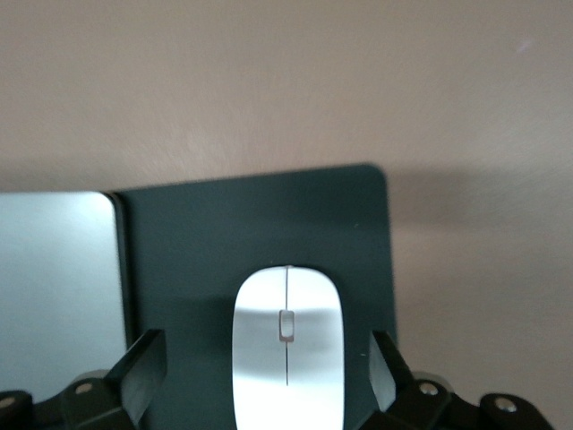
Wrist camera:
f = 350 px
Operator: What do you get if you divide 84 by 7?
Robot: 12
Operator: Hey, is the glossy white oval mouse @ (286, 346) within 0.043 m of your fingertips right now?
Robot: Yes
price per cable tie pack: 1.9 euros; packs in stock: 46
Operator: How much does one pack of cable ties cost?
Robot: 1.9 euros
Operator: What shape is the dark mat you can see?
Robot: It looks like a flat rectangle with a rounded corner.
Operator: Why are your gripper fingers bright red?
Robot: They aren't red; they're black.
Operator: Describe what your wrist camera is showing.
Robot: A white computer mouse rests on a dark mat beside a silvery flat object on a plain beige-brown surface, with my black gripper fingers at the bottom.
